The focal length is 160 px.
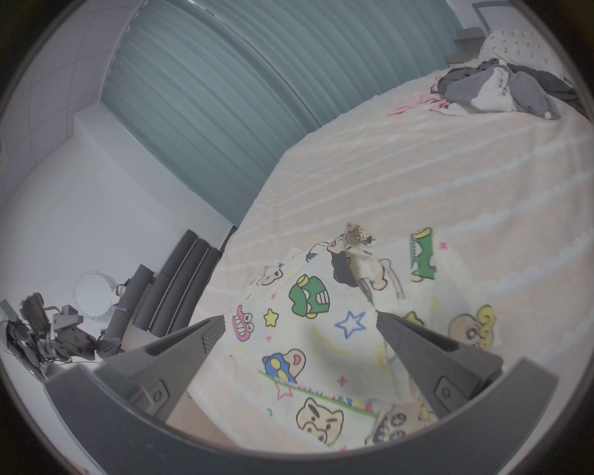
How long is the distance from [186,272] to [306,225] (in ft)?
5.672

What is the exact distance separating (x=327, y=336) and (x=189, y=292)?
1.820 meters

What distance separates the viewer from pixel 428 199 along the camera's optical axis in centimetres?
18.2

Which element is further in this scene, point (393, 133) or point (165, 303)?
point (165, 303)

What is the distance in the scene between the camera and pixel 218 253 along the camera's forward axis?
1.906 metres

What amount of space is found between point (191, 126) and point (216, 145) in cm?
33.5

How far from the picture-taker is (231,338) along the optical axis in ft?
0.659

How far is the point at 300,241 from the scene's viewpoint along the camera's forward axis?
0.317 m

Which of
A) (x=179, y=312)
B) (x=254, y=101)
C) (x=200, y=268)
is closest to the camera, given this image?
(x=254, y=101)

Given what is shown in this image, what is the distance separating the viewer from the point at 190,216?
1.740 metres

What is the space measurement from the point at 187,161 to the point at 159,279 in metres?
1.321

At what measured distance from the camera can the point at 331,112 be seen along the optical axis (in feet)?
3.534

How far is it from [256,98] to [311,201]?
52.28 inches

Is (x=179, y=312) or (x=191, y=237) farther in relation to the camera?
(x=191, y=237)

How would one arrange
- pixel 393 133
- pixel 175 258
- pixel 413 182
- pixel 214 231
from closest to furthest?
pixel 413 182, pixel 393 133, pixel 175 258, pixel 214 231

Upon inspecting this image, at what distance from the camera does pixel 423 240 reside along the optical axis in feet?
0.360

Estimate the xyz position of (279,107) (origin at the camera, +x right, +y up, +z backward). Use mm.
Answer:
(-141, 1090, -1107)

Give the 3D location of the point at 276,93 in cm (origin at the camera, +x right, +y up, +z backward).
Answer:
(-16.7, 117.3, -102.1)

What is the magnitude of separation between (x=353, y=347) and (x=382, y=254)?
0.084m

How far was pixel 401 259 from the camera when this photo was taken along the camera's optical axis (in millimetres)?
121

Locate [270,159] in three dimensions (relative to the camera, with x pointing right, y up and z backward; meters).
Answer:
(-0.262, 0.784, -1.501)

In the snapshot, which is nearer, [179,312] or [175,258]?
[179,312]

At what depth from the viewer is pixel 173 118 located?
1.143 metres
